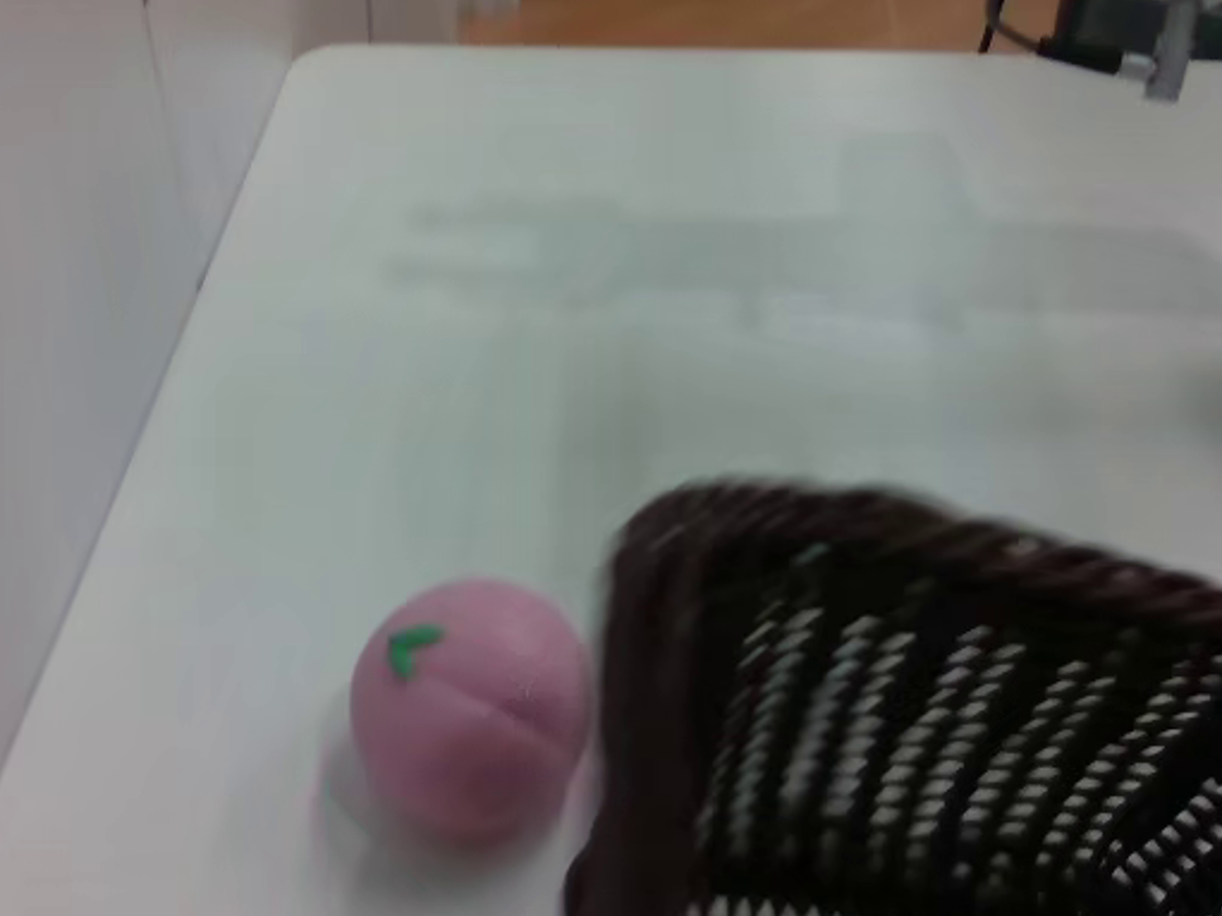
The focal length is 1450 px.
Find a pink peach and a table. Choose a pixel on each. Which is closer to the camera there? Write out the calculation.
Pink peach: pixel (472, 704), depth ~ 34.8 cm
Table: pixel (675, 240), depth ~ 58.9 cm
Comparison: 34.8 < 58.9
Answer: pink peach
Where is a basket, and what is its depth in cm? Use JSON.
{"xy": [914, 764], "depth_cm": 33.9}
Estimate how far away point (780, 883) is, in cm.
35.5
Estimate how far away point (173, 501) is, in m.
0.48
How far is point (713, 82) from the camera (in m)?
0.68
